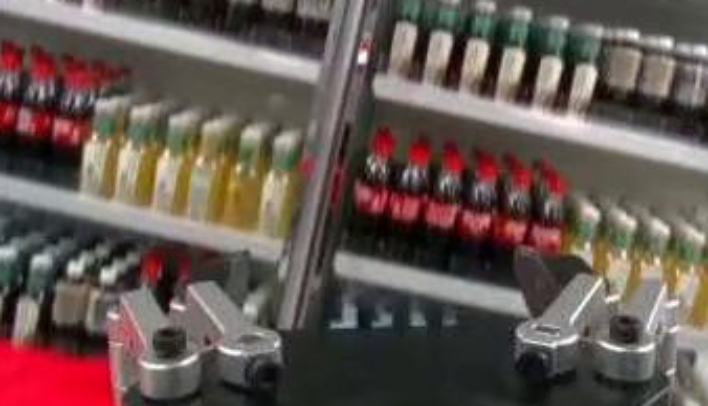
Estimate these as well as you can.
Query: Say how much deeper the surface at (172, 76) sits than the surface at (627, 80). Answer in metres. Reply in plain English.
Result: 0.189m.
Query: what depth is the surface at (484, 44) at
Answer in metres. Reply in plain English.
Result: It's roughly 0.989m from the lens.
Query: Between the surface at (484, 44) and the surface at (403, 84), what's the distance, in metres? Reply in plain English.
Result: About 0.135m, straight-line.
Query: For this image, determine the depth of the surface at (516, 101). Answer in metres. Reply in plain English.
Result: About 1.009m from the camera.
Query: Between the surface at (516, 101) and the surface at (537, 120), what's the distance, in metres? Reply in plain English.
Result: Just about 0.045m.
